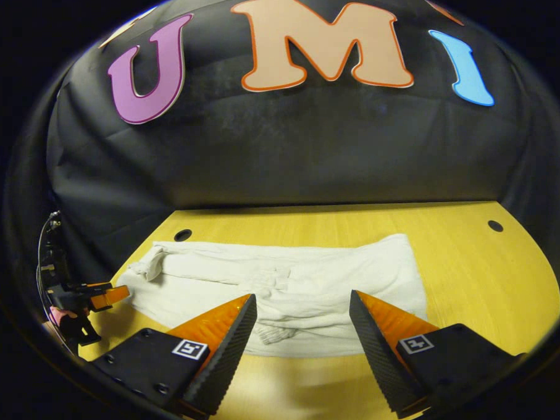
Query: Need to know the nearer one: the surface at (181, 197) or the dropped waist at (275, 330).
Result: That would be the dropped waist at (275, 330).
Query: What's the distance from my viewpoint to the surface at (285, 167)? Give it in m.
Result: Depth: 0.425 metres.
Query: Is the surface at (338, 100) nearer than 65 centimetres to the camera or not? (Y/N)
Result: Y
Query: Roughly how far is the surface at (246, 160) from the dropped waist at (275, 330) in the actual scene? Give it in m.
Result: Roughly 0.371 metres in a straight line.
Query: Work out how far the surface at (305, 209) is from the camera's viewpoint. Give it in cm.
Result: It's about 51.5 centimetres away.
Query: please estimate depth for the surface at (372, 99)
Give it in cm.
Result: About 30.5 centimetres.
